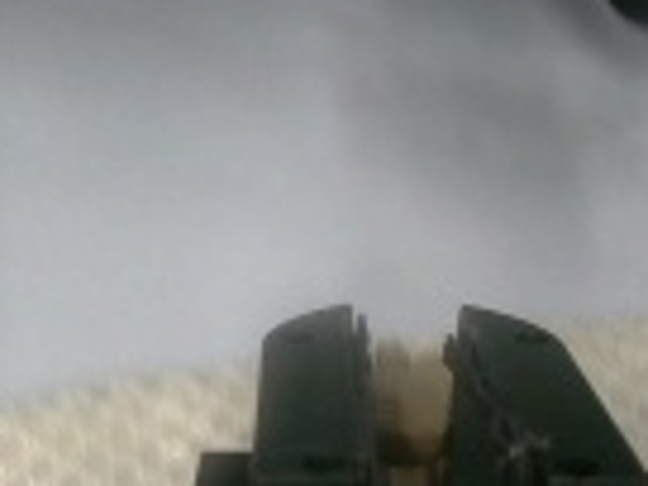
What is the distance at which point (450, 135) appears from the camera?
155 millimetres

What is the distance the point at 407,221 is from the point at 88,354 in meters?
0.05

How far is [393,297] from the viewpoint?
14.2cm

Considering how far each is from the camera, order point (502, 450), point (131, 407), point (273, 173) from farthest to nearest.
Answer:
1. point (273, 173)
2. point (131, 407)
3. point (502, 450)

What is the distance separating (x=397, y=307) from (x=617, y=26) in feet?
0.20

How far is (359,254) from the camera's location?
14.5 cm

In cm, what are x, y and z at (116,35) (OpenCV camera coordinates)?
(-3.2, -3.1, 16.1)

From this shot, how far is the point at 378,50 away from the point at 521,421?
9.6 cm

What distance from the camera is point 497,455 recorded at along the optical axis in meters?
0.08

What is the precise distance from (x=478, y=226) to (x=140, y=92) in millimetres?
54

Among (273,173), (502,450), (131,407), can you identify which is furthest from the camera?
(273,173)

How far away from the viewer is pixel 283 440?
76 mm

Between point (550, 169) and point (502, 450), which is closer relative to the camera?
point (502, 450)

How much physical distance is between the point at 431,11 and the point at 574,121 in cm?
2.8

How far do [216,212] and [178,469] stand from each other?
0.130ft

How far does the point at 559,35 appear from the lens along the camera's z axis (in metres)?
0.17

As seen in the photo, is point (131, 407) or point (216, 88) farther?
point (216, 88)

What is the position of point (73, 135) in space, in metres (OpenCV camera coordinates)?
(-0.037, -0.015, 0.153)

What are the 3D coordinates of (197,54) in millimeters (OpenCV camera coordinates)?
(-19, -28, 160)

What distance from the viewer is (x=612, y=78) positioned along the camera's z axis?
0.16m

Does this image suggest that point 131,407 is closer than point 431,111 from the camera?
Yes

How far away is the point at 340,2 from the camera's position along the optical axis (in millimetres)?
165

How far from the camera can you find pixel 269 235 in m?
0.15
